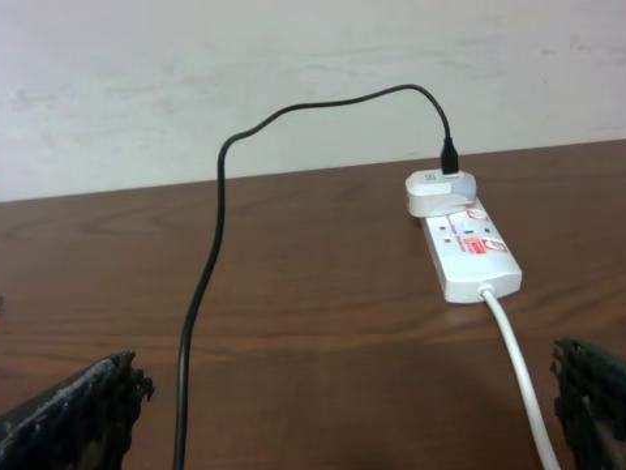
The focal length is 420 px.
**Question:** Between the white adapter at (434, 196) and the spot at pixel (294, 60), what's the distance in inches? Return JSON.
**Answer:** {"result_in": 10.7}

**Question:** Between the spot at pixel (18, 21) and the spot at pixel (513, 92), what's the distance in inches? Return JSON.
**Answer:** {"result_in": 24.9}

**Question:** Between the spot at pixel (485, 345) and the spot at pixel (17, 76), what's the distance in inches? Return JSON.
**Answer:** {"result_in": 25.3}

